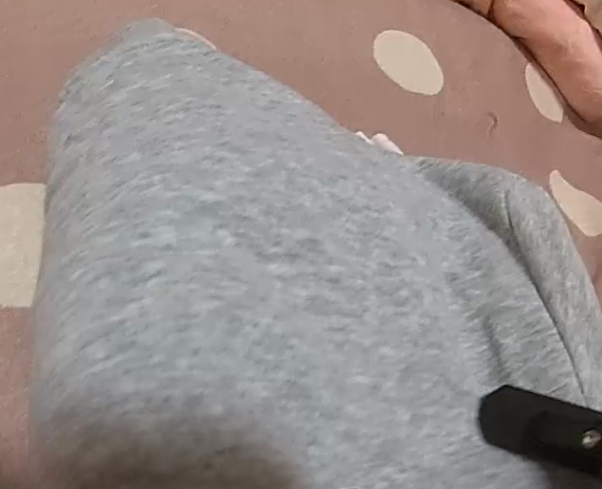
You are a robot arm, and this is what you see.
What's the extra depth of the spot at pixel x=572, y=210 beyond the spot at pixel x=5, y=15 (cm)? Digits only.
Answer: 7.7
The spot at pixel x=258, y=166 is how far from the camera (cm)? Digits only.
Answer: 14.3
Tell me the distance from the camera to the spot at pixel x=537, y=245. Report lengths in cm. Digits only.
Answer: 18.8
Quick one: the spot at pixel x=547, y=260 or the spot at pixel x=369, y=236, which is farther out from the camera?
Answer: spot at pixel x=547, y=260
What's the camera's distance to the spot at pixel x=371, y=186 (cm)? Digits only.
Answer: 16.9
